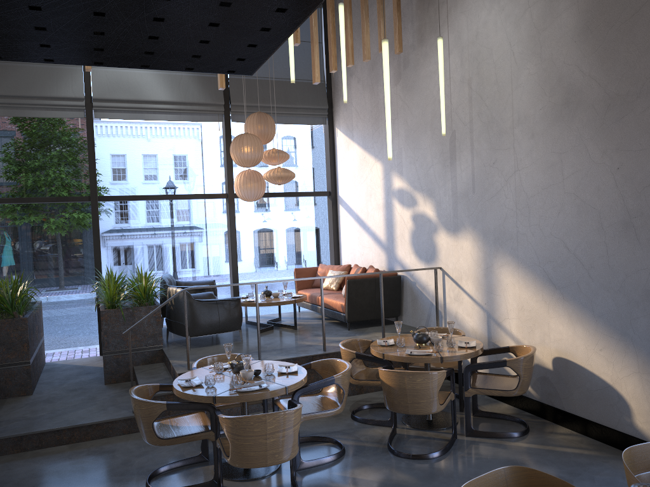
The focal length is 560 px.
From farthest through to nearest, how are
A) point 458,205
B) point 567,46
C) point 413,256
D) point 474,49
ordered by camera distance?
point 413,256
point 458,205
point 474,49
point 567,46

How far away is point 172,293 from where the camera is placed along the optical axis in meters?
7.07

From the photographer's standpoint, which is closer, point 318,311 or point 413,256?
point 413,256

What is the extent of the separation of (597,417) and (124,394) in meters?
4.83

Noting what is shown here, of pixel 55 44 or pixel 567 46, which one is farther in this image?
pixel 567 46

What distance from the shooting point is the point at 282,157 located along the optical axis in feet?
27.3

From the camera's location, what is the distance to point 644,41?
4280 millimetres

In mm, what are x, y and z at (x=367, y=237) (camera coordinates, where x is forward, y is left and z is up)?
(8842, -663, 95)

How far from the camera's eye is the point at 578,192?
494cm

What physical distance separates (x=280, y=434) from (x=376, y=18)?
643 cm

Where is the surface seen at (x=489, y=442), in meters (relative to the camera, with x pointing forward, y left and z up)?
(4.93, -1.44, -1.75)

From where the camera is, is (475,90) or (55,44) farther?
(475,90)

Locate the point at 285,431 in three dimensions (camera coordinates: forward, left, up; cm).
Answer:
(374, 26, -125)

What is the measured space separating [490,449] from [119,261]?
22865mm

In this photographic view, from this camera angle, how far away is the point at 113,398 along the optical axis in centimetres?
618

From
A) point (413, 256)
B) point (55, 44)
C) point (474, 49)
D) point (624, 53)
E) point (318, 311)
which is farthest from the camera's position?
point (318, 311)

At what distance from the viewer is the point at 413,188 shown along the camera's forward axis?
24.5 ft

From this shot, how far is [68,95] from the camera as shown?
8.18m

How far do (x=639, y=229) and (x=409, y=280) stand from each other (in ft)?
11.8

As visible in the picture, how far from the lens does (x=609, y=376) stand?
4.75 meters

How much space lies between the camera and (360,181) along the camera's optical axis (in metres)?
8.96

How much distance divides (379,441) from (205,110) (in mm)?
6027

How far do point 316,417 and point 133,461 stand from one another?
1672 millimetres
